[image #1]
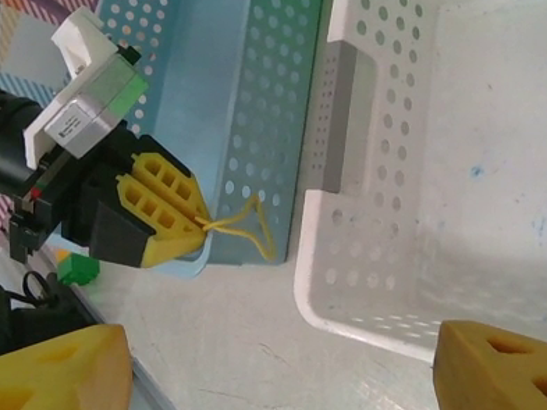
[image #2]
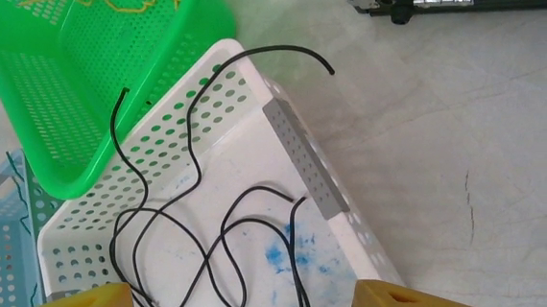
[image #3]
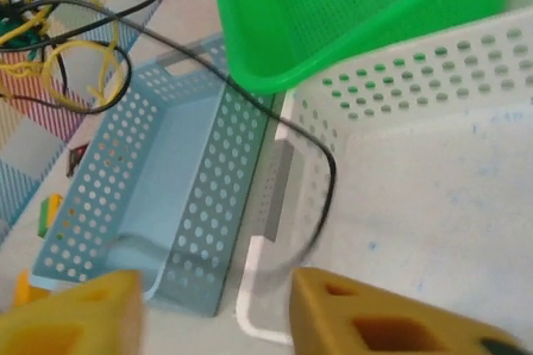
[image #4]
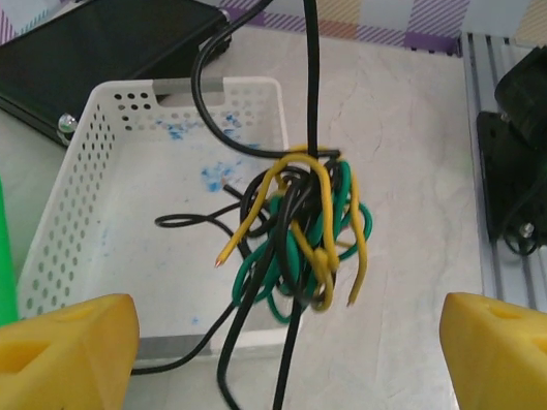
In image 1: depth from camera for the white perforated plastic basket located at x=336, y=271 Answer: About 27.3 centimetres
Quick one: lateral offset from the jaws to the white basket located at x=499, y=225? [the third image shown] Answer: Right: 18.9 centimetres
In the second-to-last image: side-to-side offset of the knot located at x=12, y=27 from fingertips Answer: Left: 11.4 centimetres
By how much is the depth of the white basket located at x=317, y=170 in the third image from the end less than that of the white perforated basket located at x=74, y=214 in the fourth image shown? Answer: 17.5 centimetres
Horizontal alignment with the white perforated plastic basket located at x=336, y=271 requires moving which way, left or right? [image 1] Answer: Right
